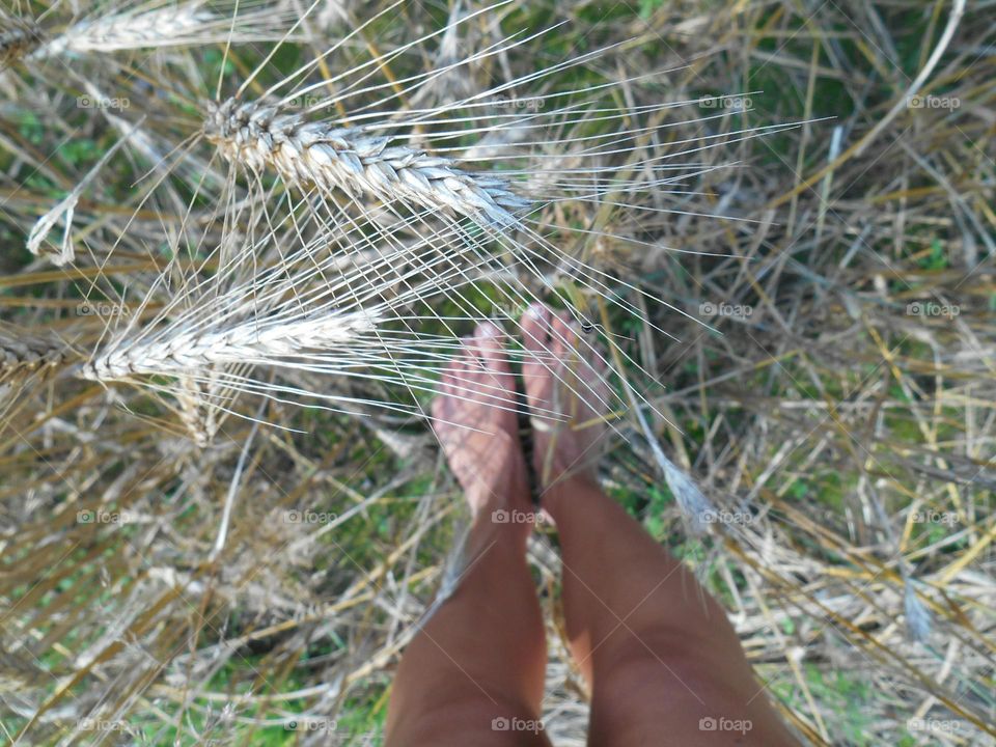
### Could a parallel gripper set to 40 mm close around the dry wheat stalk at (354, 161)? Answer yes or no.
Yes

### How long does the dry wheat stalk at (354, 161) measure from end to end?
Roughly 85 mm

